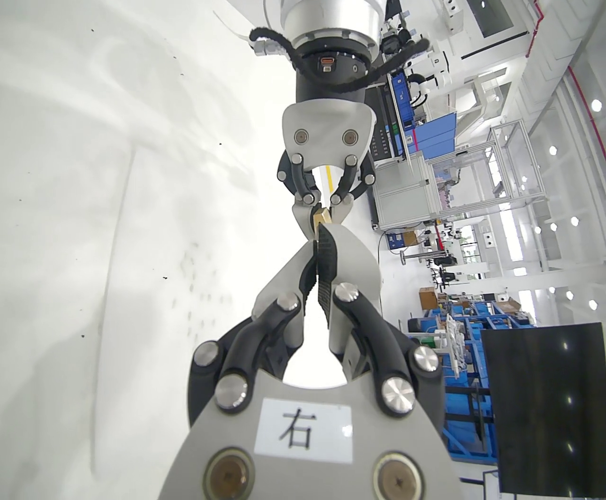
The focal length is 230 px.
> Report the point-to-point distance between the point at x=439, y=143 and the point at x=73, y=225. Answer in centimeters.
724.8
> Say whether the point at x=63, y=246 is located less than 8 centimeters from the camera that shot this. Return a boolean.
False
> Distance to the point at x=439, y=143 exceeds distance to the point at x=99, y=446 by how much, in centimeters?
569.6
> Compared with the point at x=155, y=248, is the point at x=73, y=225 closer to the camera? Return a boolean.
True
